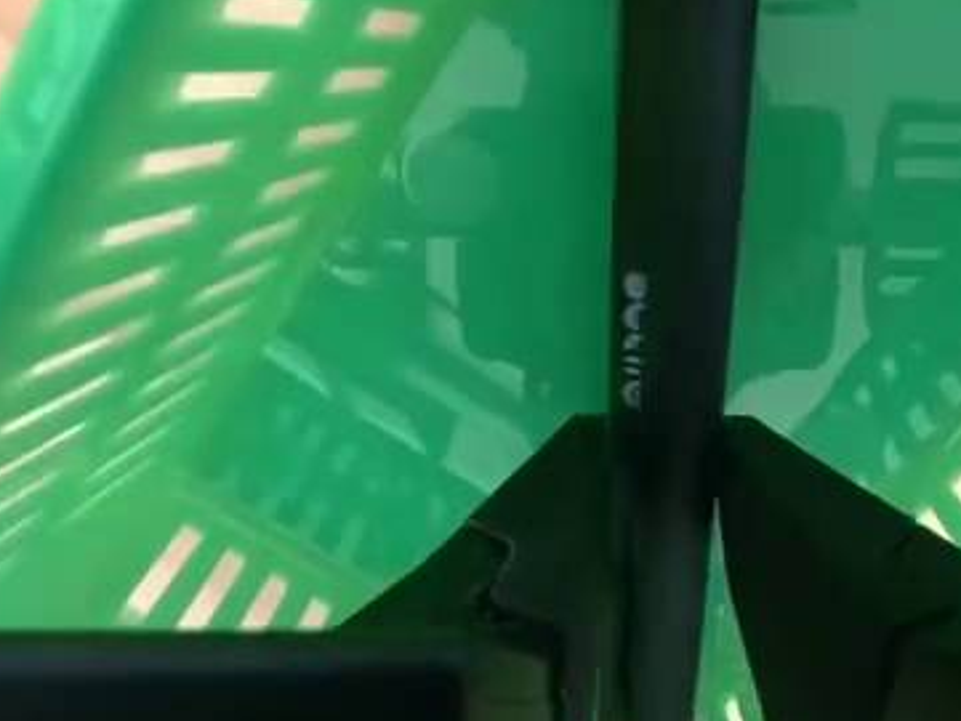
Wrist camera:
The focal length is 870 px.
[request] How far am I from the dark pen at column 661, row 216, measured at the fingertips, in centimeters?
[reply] about 3.5 centimeters
